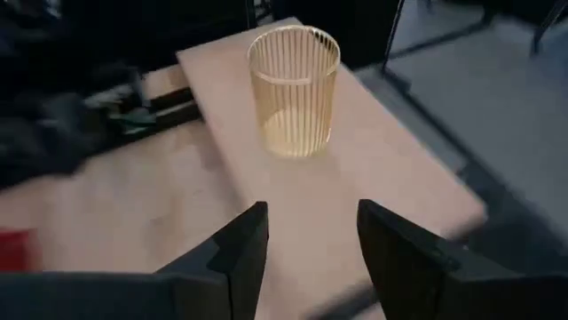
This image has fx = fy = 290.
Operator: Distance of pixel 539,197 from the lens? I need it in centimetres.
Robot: 126.2 centimetres
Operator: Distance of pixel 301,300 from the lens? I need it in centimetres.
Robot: 23.5 centimetres
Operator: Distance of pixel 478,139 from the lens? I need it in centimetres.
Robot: 146.7 centimetres
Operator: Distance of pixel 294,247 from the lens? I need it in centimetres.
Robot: 26.1 centimetres
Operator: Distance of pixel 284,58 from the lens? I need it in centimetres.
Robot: 31.3 centimetres
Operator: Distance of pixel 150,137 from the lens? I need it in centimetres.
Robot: 55.4 centimetres
